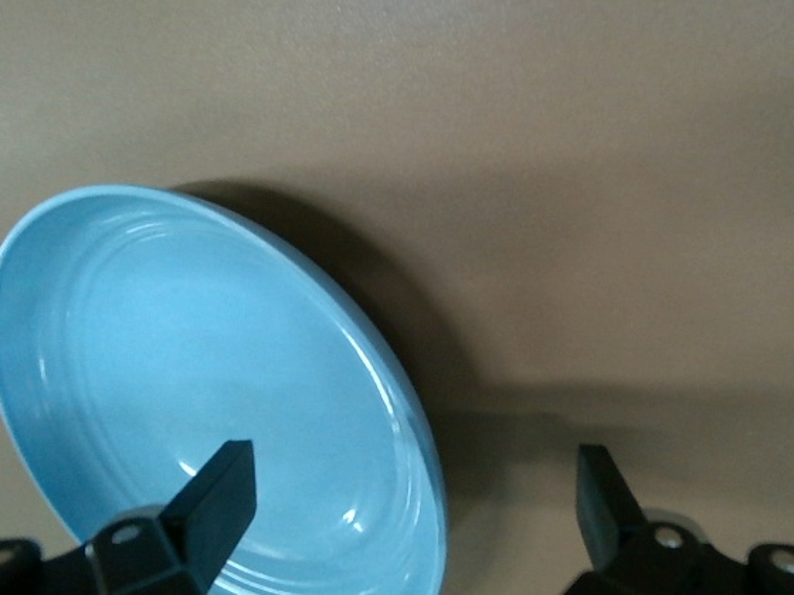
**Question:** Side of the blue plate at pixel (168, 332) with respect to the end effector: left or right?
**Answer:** Left.

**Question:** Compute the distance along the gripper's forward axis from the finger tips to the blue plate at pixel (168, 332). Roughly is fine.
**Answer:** 5 cm.

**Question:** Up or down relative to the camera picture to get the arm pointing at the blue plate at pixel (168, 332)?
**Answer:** Up.

